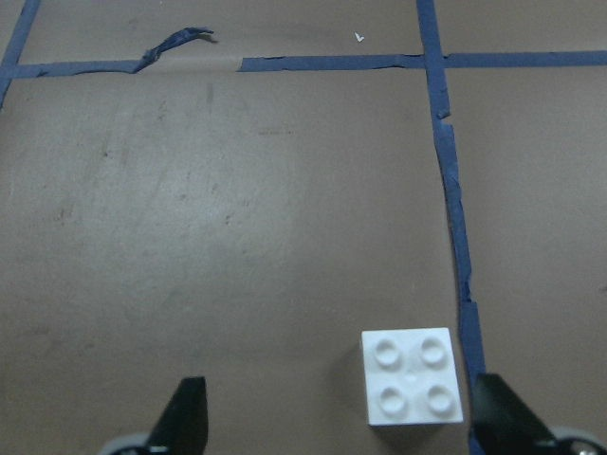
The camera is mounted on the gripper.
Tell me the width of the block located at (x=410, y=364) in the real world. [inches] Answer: 1.2 inches.
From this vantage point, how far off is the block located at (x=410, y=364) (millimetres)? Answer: 156 millimetres.
